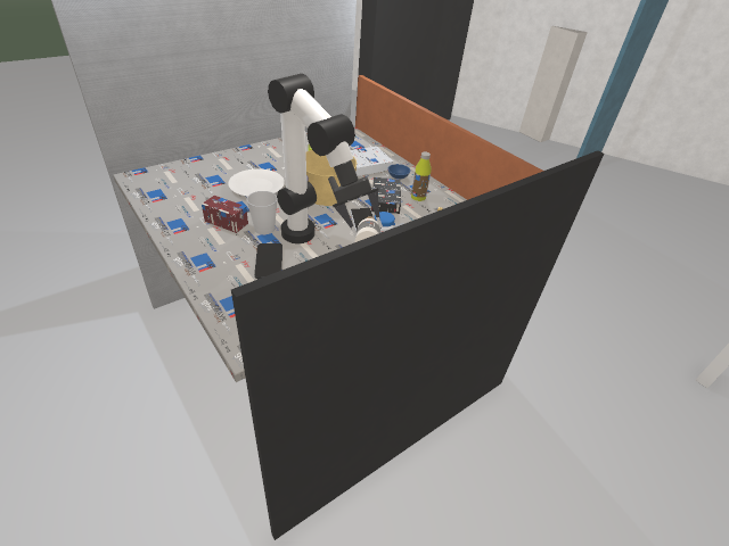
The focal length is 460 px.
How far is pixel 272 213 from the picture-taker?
4.476 feet

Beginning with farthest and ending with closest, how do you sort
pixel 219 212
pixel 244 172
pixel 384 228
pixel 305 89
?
pixel 244 172 > pixel 219 212 > pixel 384 228 > pixel 305 89

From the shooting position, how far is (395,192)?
1577mm

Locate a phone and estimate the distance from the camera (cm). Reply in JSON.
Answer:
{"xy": [268, 259], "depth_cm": 130.5}

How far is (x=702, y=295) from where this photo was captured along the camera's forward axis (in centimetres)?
238.7

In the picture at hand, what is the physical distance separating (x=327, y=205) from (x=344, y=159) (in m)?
0.474

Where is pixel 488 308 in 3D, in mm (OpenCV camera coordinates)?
(361, 105, 1332)

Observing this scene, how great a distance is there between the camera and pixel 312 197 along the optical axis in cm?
132.4

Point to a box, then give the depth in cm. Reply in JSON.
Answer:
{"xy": [224, 214], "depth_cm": 137.3}

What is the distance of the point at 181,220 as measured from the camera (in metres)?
1.434

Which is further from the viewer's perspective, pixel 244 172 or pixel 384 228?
pixel 244 172

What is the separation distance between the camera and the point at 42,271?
217.5 centimetres

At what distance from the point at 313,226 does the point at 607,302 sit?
166.9 cm

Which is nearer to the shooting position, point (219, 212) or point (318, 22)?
point (219, 212)

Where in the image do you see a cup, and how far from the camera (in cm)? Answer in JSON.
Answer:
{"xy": [263, 213], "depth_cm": 134.4}

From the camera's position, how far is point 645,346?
2.082 m

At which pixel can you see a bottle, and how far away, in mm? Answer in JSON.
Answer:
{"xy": [422, 178], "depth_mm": 1558}

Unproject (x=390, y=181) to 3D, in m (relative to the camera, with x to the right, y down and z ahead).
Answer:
(0.092, -0.329, 1.634)

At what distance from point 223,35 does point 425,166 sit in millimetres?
826

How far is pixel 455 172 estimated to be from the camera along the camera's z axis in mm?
1730

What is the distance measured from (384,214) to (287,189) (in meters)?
0.283
